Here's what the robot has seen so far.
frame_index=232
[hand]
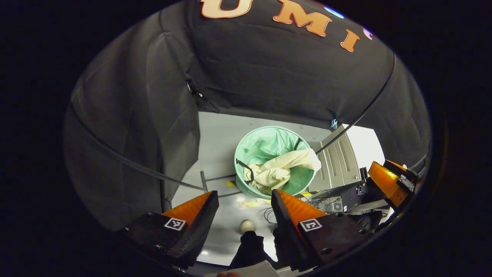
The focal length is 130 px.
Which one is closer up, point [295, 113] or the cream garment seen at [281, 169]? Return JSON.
{"estimate": "cream garment seen at [281, 169]"}
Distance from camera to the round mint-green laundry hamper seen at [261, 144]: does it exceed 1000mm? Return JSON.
{"estimate": false}
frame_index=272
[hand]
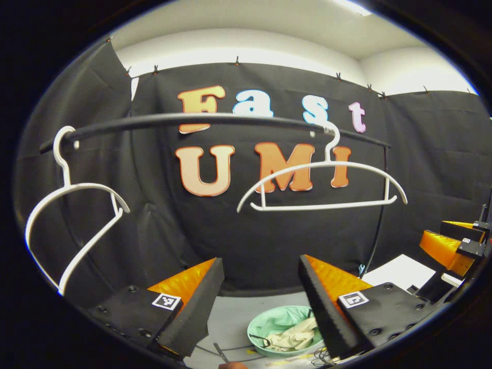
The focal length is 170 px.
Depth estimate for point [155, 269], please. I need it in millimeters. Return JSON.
{"estimate_mm": 799}
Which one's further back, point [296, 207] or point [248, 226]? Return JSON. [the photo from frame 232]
{"estimate": "point [248, 226]"}
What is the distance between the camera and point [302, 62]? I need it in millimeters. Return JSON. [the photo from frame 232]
{"estimate_mm": 659}
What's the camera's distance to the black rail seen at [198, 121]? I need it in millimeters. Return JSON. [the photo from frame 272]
{"estimate_mm": 196}
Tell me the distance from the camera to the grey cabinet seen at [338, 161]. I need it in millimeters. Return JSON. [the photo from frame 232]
{"estimate_mm": 635}
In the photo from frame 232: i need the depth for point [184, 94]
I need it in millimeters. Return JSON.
{"estimate_mm": 865}
